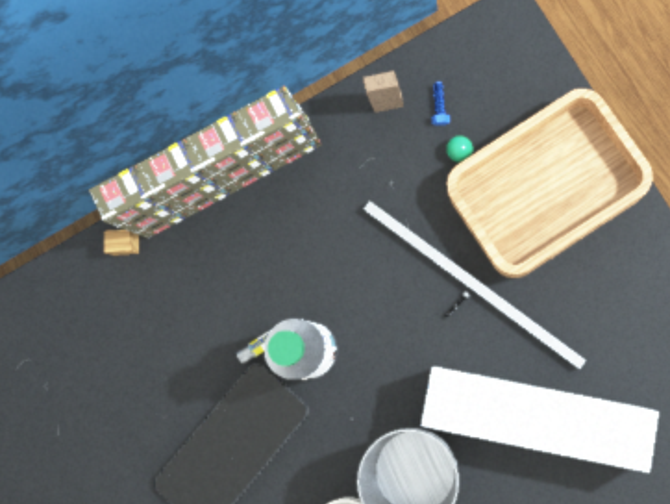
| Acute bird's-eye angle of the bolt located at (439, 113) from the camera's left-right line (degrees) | 87 |
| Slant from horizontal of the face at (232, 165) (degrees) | 90 |
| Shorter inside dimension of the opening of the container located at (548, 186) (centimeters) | 10 |
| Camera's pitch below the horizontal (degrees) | 79 |
